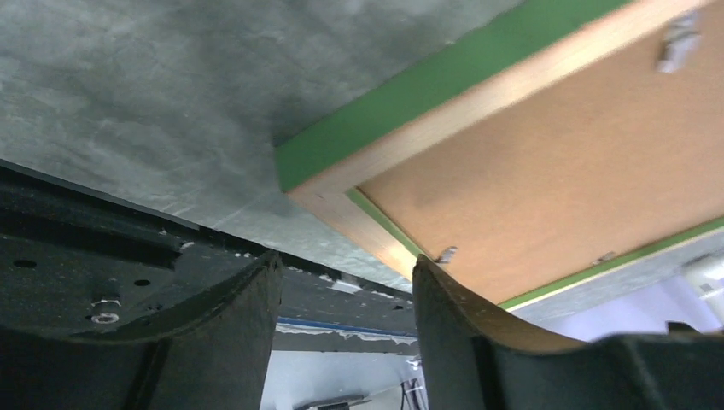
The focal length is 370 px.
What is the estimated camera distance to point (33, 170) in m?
0.110

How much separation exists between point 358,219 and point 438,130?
0.048m

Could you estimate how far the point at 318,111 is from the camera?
0.117 metres

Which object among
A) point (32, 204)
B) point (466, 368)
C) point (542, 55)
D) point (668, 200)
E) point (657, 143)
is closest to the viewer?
point (466, 368)

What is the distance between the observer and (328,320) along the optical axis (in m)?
0.304

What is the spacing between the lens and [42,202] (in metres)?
0.117

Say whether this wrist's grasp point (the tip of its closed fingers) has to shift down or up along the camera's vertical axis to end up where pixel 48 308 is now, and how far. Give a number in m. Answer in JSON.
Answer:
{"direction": "down", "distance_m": 0.028}

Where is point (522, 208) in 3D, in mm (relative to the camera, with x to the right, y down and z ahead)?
(86, 1, 195)

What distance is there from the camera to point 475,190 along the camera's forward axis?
16.4cm

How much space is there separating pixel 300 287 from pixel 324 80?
0.517ft

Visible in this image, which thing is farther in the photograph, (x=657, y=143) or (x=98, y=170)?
(x=657, y=143)

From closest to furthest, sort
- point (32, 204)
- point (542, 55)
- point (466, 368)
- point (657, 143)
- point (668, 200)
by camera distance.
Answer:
point (466, 368), point (542, 55), point (32, 204), point (657, 143), point (668, 200)

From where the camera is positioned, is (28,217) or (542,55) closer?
(542,55)

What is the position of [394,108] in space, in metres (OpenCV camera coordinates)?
(0.010, -0.029, 0.109)

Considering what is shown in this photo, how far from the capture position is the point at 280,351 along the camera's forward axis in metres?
0.330

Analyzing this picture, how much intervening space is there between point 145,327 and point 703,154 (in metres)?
0.261

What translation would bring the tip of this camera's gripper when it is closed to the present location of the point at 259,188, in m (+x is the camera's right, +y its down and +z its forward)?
(-0.033, -0.025, -0.007)

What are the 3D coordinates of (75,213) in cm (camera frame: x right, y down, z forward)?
(-9.8, 0.2, 12.5)

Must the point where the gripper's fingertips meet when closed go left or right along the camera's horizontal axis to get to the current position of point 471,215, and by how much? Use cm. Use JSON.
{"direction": "right", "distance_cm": 6.2}

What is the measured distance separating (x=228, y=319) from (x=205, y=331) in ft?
0.041

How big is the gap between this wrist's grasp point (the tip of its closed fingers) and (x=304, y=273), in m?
0.078

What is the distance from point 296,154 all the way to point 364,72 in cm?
3.3

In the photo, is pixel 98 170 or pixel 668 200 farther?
pixel 668 200

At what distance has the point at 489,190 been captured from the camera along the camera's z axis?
168mm

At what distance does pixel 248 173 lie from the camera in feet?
0.438

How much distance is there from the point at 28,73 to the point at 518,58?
12.0 centimetres

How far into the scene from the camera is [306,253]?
0.200m
